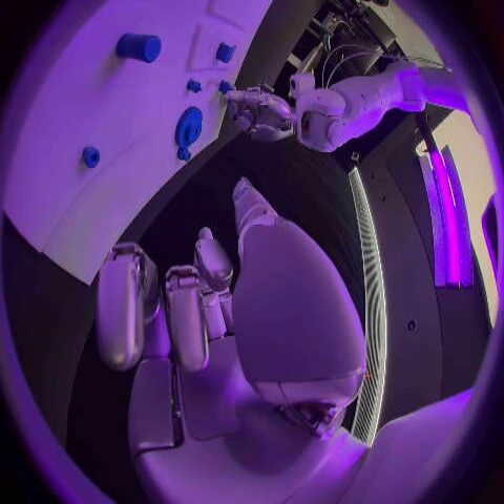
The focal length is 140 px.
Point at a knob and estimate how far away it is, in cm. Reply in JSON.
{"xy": [189, 128], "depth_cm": 18.6}
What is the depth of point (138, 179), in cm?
15.6
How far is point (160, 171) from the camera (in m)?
0.200
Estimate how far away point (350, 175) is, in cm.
181.6
